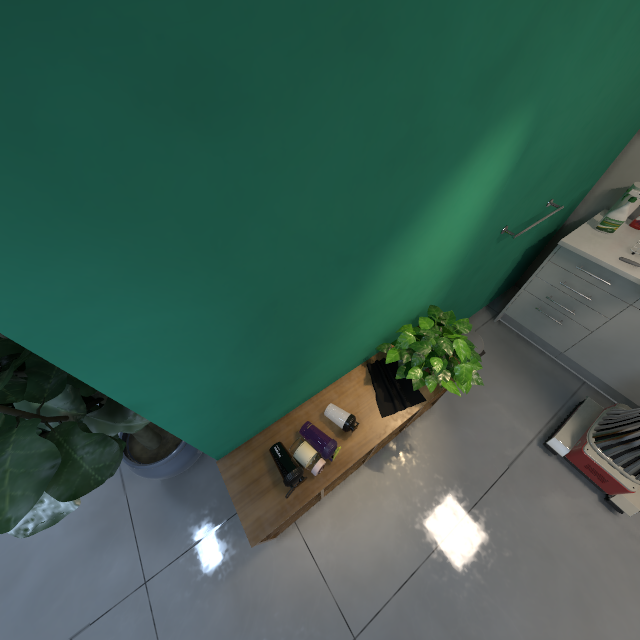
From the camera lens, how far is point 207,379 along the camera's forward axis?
30.79 inches

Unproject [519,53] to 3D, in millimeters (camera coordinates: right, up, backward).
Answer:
(480, 641, -646)

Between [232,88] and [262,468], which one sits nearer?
[232,88]

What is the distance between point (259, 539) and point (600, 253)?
241.7 centimetres

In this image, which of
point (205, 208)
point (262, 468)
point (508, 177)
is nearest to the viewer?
point (205, 208)

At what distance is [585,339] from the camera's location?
1.922m

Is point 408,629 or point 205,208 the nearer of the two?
point 205,208

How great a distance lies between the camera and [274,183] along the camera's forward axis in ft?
1.645

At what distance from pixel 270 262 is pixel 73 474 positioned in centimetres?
67.7

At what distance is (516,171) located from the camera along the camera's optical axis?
1.057 m

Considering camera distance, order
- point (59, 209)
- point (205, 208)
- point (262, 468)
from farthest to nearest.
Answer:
point (262, 468) → point (205, 208) → point (59, 209)

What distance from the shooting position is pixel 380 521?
1.597 m

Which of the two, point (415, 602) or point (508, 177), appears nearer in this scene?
point (508, 177)

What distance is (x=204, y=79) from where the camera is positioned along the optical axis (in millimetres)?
350

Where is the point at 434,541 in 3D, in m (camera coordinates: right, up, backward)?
(0.656, -1.270, -1.540)

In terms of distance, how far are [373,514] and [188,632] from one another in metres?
1.087

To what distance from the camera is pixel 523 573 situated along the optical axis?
1.456 meters

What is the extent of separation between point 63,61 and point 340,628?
6.988 ft

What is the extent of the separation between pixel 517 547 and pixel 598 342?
1.436 m

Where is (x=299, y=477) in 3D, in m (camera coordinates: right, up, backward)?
(-0.086, -0.660, -1.126)

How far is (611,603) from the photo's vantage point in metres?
1.385

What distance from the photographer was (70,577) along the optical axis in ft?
4.801

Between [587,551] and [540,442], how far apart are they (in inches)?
22.46
